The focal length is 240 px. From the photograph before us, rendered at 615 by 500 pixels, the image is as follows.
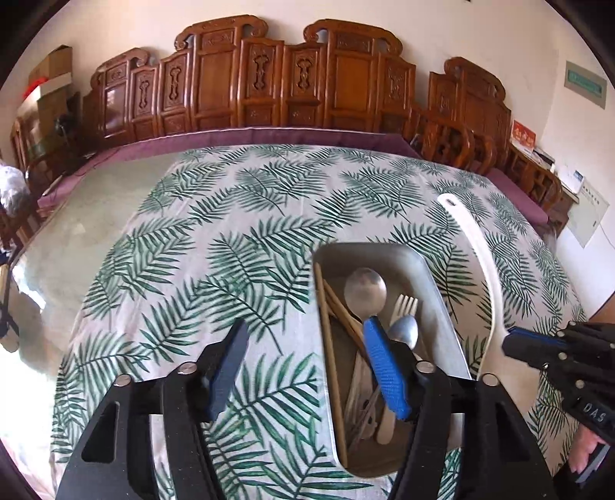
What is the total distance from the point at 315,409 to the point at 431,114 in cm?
117.4

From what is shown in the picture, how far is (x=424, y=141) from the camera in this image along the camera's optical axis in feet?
2.953

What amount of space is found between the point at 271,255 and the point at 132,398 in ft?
0.804

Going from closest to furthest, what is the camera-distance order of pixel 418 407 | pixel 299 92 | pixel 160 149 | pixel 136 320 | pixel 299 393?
1. pixel 418 407
2. pixel 299 393
3. pixel 136 320
4. pixel 160 149
5. pixel 299 92

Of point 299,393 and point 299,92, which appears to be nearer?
point 299,393

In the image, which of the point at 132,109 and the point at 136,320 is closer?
the point at 136,320

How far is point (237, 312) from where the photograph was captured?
0.773 feet

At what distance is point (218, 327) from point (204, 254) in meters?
0.107

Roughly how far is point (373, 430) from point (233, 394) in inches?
4.95

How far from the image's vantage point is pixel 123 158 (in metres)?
0.815

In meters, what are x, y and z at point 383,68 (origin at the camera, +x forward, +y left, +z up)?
(0.875, -0.396, 1.007)

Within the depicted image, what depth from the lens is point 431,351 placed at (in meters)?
0.204

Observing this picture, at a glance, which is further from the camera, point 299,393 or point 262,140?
point 262,140

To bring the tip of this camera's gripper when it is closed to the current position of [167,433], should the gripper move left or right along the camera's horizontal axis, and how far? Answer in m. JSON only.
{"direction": "left", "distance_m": 0.039}

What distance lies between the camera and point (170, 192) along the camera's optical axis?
1.277 feet

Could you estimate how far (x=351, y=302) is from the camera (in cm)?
22.9

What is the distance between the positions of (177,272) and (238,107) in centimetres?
109.7

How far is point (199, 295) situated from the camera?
0.245 meters

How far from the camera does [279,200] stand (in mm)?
378

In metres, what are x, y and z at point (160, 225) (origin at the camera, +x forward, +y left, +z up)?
(0.321, 0.233, 0.057)

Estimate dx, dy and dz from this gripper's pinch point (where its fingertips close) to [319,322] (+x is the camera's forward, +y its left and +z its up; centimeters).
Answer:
(4.5, -1.0, -1.1)

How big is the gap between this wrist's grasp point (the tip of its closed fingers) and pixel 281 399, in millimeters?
100

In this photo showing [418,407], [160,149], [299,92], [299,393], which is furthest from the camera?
[299,92]

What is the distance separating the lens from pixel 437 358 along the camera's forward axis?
7.55 inches

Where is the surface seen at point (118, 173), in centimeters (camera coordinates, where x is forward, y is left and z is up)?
(46.3, 52.1, 24.4)

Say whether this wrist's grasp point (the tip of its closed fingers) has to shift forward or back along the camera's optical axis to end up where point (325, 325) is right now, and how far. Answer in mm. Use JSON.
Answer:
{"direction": "forward", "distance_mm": 47}

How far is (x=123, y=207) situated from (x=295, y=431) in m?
0.475
